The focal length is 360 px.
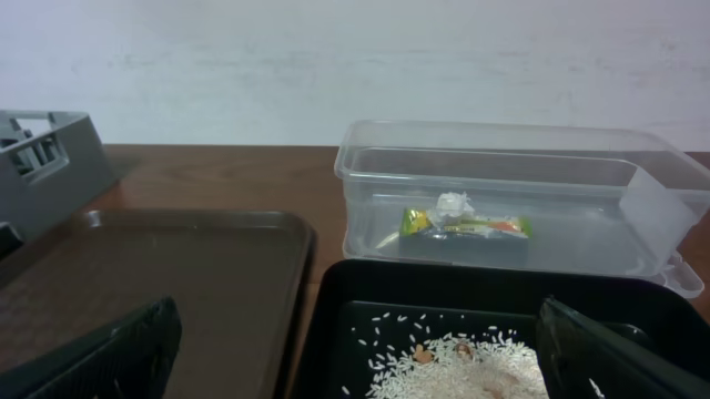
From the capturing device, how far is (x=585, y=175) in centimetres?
40.4

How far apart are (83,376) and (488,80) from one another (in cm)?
59.3

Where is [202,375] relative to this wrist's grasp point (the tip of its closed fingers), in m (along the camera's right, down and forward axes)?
(-0.109, 0.095, 0.167)

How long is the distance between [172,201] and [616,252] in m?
0.521

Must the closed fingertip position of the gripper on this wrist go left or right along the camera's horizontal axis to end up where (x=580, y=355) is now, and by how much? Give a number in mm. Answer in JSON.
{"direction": "right", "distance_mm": 51}

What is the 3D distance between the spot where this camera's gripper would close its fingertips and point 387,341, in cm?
20.6

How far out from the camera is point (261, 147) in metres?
0.621

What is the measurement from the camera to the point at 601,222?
379mm

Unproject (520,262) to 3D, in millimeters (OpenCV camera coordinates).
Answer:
(162, 62, 344)

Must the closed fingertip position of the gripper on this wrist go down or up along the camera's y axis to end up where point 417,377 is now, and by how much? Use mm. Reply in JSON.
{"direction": "down", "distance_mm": 93}

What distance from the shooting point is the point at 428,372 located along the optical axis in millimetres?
257

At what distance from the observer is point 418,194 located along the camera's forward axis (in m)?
0.321

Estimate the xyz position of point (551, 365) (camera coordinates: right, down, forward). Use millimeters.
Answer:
(50, 42, 89)

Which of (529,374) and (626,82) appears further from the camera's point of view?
(626,82)

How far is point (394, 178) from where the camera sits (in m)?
0.309

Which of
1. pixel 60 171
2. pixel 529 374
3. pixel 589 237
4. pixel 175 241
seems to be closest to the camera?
pixel 529 374

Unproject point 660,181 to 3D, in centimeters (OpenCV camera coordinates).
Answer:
(30.2, -1.6, 34.8)

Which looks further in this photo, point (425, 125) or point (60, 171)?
point (60, 171)

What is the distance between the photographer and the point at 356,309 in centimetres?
31.3

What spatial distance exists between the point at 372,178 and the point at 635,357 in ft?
0.813

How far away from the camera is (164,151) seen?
0.619m

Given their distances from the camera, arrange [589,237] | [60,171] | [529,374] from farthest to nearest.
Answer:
1. [60,171]
2. [589,237]
3. [529,374]

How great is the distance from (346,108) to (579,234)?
379 mm

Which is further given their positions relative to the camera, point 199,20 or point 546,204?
point 199,20

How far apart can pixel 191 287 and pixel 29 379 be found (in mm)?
302

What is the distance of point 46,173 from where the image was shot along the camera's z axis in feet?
1.398

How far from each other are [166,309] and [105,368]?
0.073 feet
